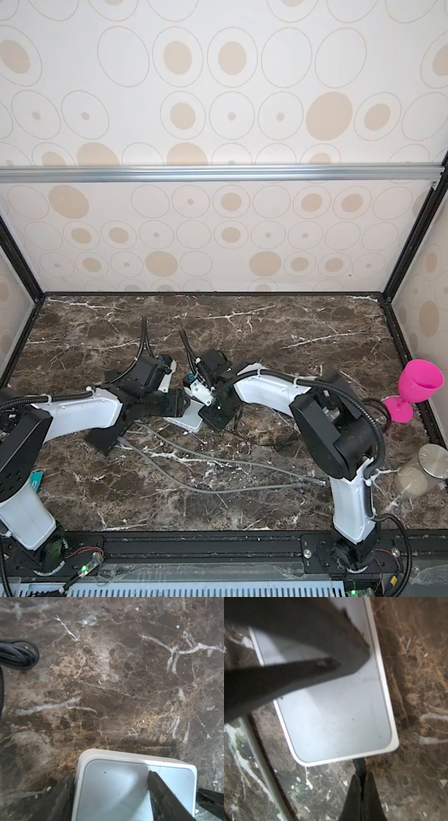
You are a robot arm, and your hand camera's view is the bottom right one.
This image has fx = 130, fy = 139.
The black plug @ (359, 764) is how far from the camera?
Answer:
Close to 3.5 inches.
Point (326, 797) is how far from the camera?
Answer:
Close to 4.6 inches.
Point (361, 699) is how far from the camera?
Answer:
Close to 2.8 inches.
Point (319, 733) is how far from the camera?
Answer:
Close to 3.3 inches.
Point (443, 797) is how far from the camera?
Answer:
Close to 3.3 inches.
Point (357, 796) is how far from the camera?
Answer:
Close to 2.7 inches.
